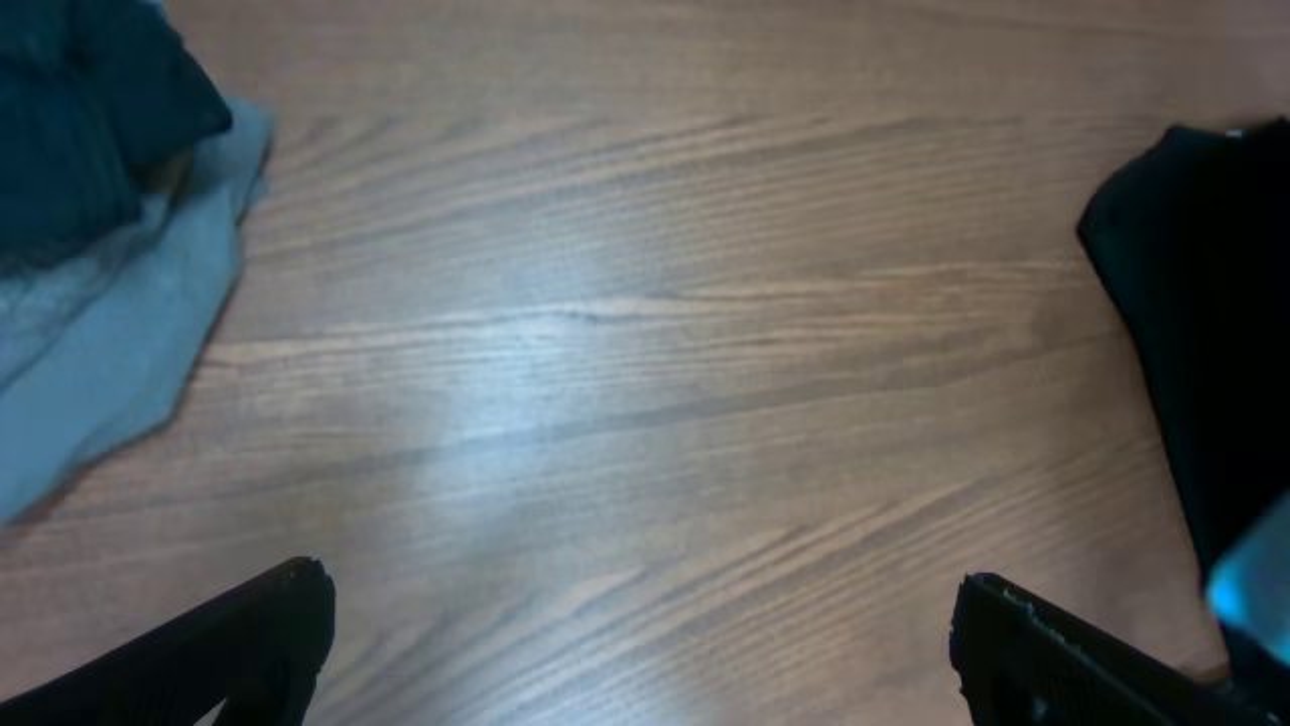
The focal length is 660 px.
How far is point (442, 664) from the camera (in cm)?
34.9
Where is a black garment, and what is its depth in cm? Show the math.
Position in the image: (1184, 224)
Endpoints: (1184, 130), (1184, 511)
Size in pixels = 511 − 130 = 381 px
Real size ≈ 34.7 cm
Distance from the camera = focal length × real size / size in pixels = 660 × 34.7 / 381 = 60.1 cm
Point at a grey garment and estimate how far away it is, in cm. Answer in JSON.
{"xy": [91, 390], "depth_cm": 26.9}
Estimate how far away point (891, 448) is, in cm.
46.1
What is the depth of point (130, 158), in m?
0.234
